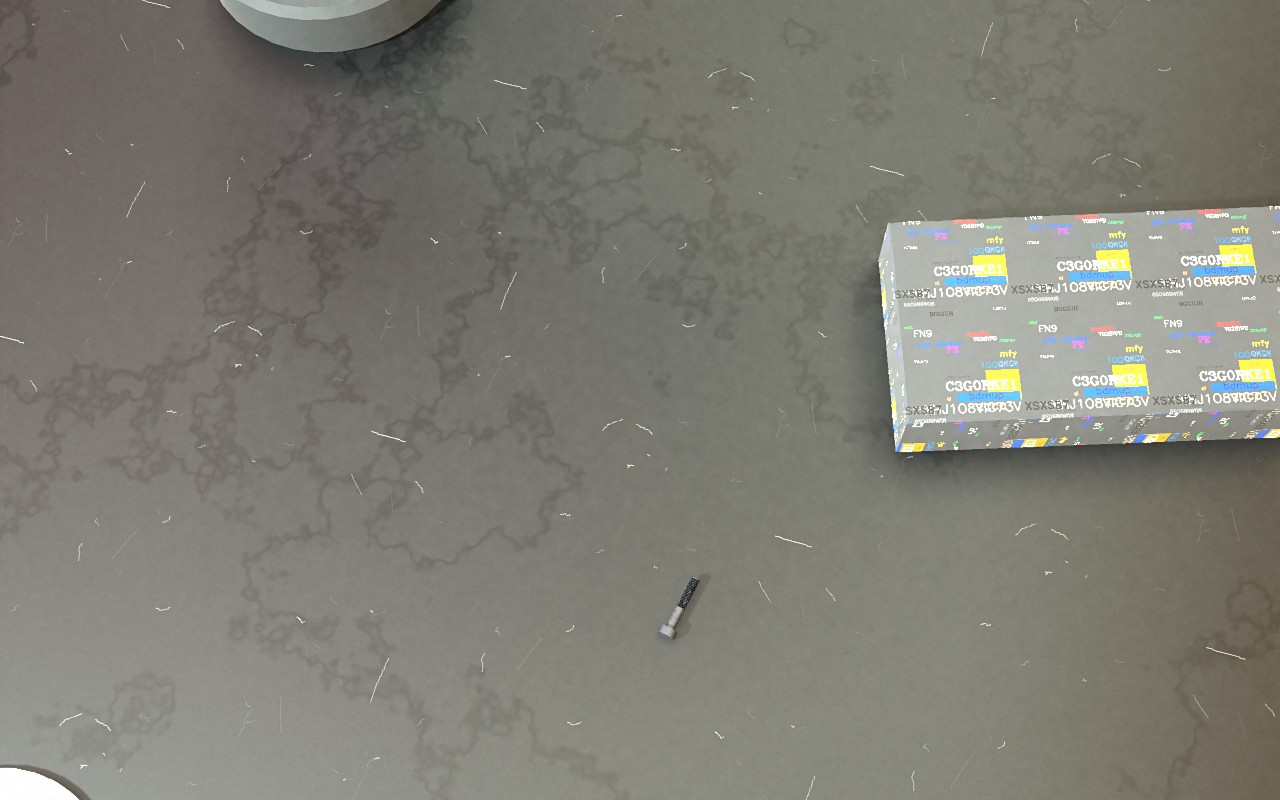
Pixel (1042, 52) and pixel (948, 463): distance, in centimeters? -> 20.8
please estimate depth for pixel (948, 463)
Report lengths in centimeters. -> 67.1
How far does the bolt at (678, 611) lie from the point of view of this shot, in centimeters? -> 64.7
